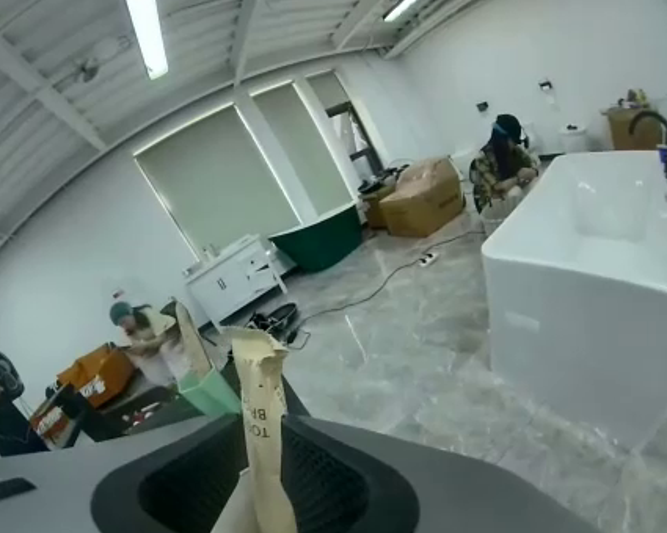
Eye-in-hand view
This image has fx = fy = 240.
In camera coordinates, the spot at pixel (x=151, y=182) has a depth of 2.4 m.
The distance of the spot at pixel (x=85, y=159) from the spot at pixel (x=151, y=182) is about 0.9 m.
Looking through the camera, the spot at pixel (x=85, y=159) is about 1.7 m away.
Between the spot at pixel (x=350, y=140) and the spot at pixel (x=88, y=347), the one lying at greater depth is the spot at pixel (x=350, y=140).
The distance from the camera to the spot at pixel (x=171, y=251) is 2.5 m.
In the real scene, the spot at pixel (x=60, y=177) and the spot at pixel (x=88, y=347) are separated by 2.3 m, point to point.
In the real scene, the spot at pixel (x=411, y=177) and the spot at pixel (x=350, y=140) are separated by 1.7 m, point to point.
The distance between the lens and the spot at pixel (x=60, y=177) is 1.6 m.
